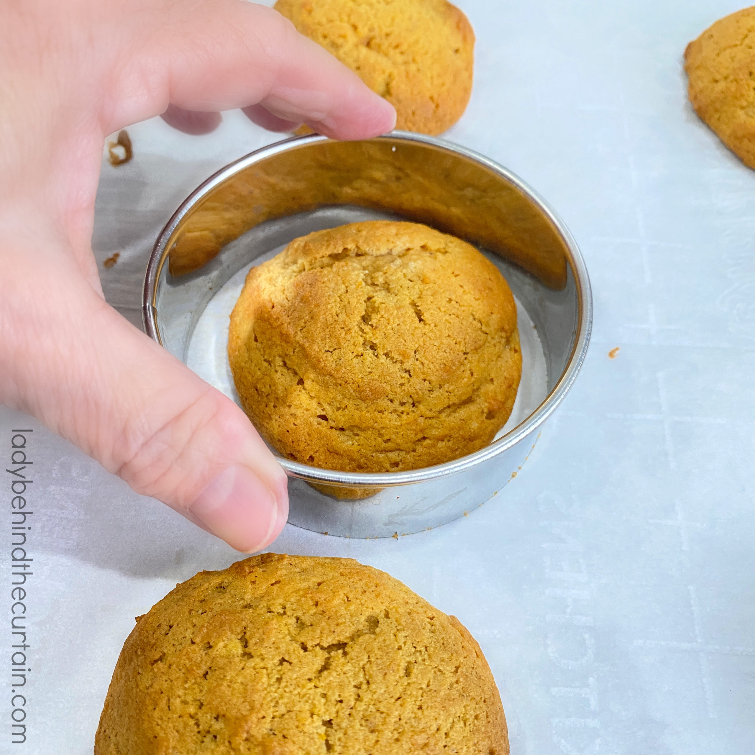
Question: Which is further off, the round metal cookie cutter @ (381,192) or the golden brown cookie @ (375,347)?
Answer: round metal cookie cutter

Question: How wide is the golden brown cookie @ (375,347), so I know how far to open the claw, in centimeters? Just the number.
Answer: 5.4

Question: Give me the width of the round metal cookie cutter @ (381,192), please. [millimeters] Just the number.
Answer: 81

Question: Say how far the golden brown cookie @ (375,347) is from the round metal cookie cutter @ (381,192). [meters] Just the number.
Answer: 0.045

